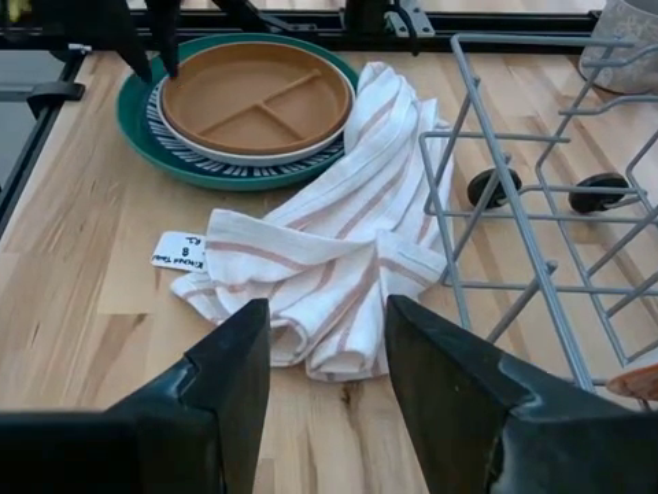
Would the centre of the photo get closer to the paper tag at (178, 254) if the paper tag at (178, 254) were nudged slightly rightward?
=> yes
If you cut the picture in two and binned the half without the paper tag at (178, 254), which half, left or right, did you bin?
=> right
